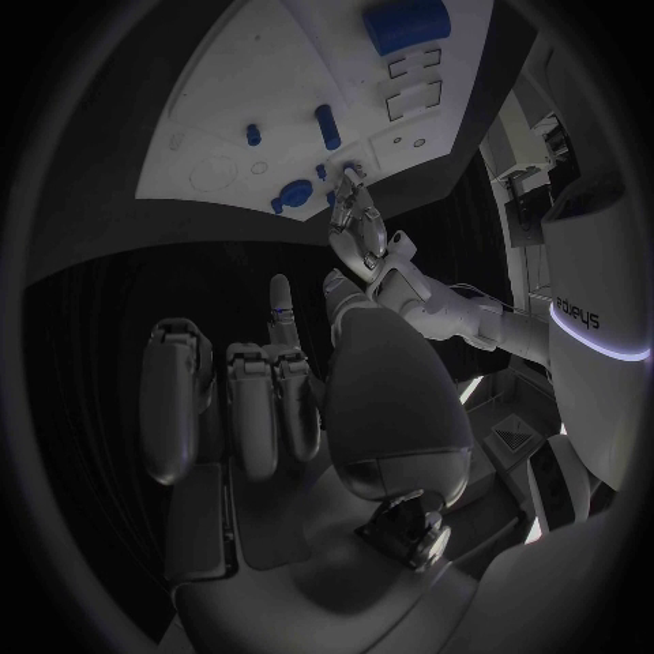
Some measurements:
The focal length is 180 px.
[request] Tell me the distance between the surface at <168, 230> and the surface at <444, 206>. Answer in cm. Leave out the unit.
[reply] 147.5
[request] Tell me the distance between the surface at <303, 236> and the surface at <215, 147>. Answer in cm. Leave out the unit.
[reply] 46.0
[request] Tell me the distance between the surface at <284, 203> and the surface at <461, 254>. Answer in cm. Leave out the unit.
[reply] 128.7
[request] Which is nearest the camera out of the surface at <461, 254> and the surface at <168, 230>?
[reply] surface at <168, 230>
[request] Quick one: depth of the surface at <303, 236> in cm? Leave out the unit.
[reply] 59.1
[request] Is the surface at <483, 281> less than 66cm out from the lens?
[reply] no
[request] What is the depth value of the surface at <215, 147> in cm? Leave out the unit.
[reply] 14.2
